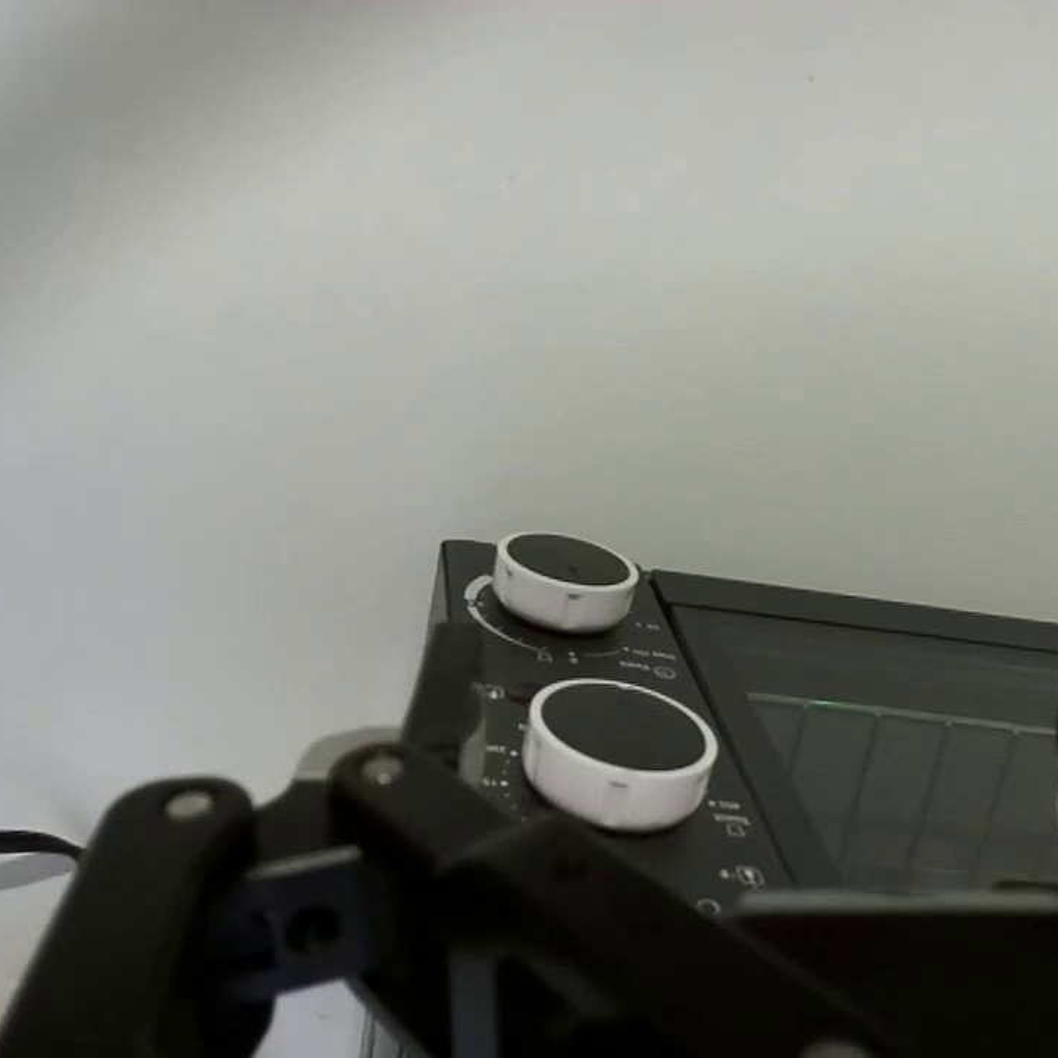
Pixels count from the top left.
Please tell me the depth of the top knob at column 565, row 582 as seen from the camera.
29.3 cm

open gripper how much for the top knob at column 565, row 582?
3.9 cm

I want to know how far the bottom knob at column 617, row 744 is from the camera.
22.5 cm

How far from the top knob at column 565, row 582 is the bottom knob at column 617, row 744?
7.6 cm

